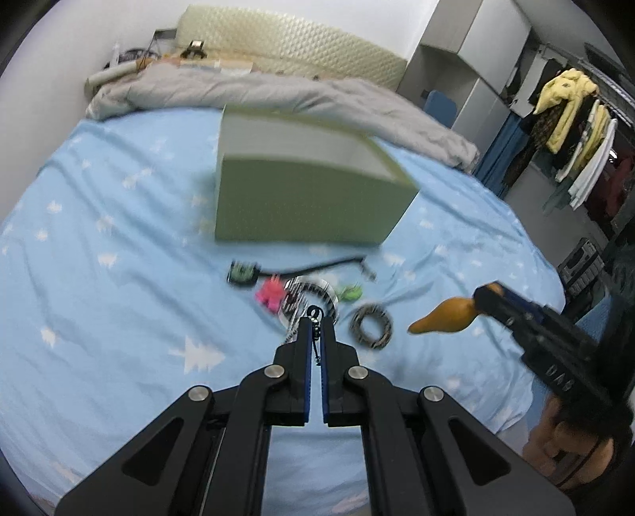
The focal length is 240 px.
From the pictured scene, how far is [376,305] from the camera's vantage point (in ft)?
0.842

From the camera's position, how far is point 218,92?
1.686 ft

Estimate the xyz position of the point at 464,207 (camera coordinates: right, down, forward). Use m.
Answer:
(0.462, -0.166, 0.634)

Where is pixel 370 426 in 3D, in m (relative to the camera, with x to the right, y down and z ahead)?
(0.014, 0.041, 0.049)

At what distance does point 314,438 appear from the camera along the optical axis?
0.154 metres

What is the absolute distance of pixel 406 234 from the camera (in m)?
0.399

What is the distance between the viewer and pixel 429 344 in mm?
247

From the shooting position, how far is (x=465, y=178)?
0.897 m

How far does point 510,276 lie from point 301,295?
1.767ft

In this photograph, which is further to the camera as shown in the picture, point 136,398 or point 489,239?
point 489,239

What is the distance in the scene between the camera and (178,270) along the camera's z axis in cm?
21.8

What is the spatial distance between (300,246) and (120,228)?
228 mm

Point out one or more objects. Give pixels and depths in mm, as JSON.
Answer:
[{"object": "green box", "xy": [306, 191], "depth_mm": 241}]

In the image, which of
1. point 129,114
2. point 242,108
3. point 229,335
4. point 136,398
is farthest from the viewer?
point 129,114

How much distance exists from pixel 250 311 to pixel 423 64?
2.341 meters

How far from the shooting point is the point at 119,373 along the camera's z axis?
0.433 ft

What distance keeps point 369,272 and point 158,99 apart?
67.9cm

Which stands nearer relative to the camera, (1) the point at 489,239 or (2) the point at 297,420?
(2) the point at 297,420
